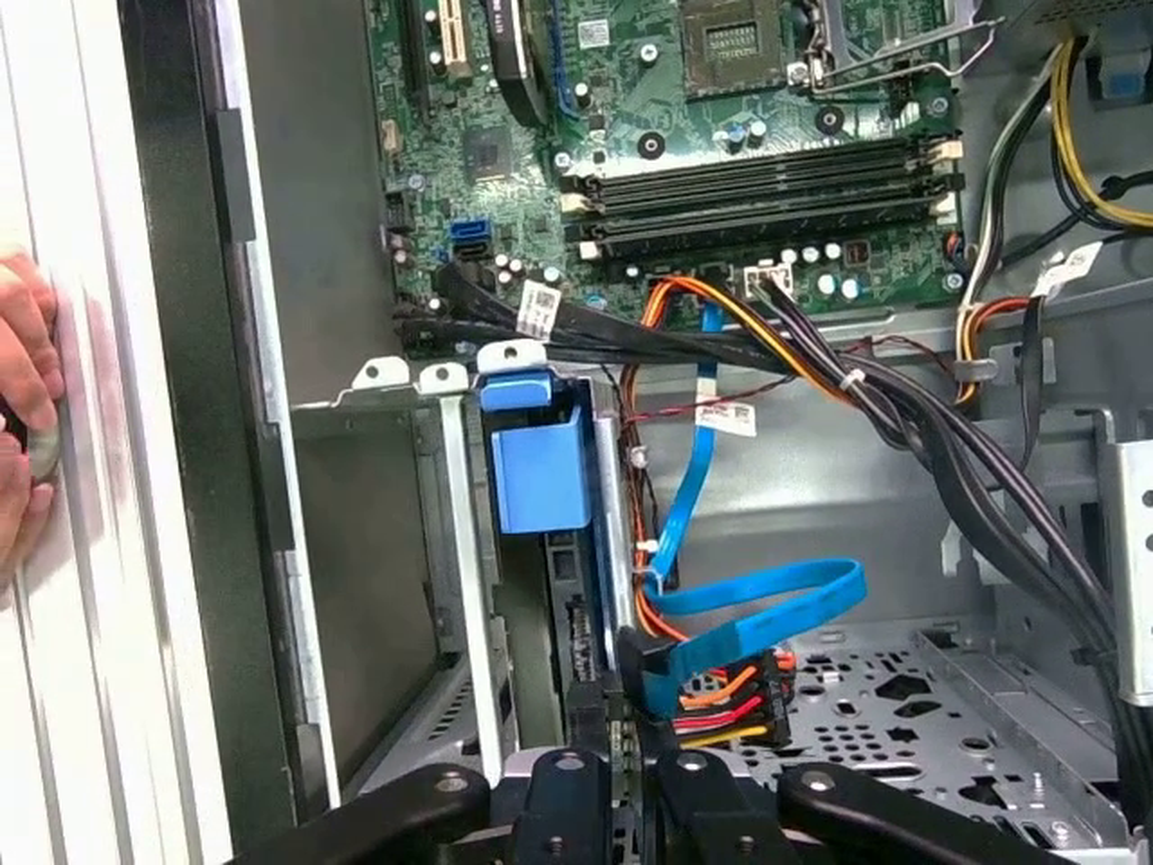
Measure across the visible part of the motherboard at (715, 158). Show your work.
True size ≈ 24.2 cm
Endpoints: (382, 158), (957, 158)
Size in the image = 957 - 382 = 575 px
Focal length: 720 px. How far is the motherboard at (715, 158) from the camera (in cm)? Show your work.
Depth = focal length · true size / size in the image = 720 · 24.2 / 575 = 30.3 cm
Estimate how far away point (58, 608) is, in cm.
37.8
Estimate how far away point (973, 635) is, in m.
0.316
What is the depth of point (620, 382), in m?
0.264
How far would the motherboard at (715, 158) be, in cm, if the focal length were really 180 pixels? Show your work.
Depth = focal length · true size / size in the image = 180 · 24.2 / 575 = 7.6 cm
